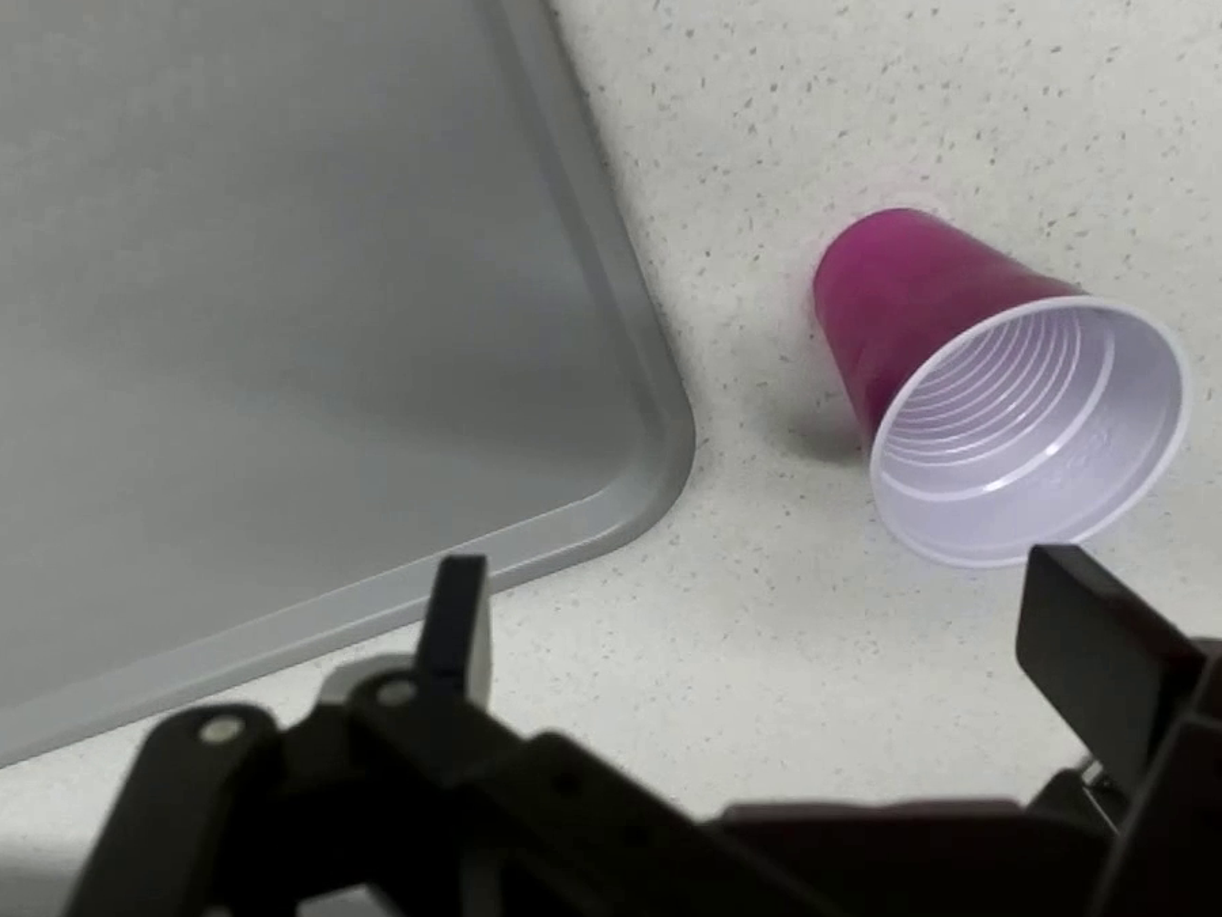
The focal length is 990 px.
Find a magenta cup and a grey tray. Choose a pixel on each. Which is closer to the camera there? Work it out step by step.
Magenta cup: at (1016, 378), depth ≈ 33.0 cm
Grey tray: at (177, 337), depth ≈ 36.3 cm
Compare the depths: 33.0 < 36.3
Closer: magenta cup
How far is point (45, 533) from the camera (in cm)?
40.7
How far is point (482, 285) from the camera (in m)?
0.363
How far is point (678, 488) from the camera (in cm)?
40.5
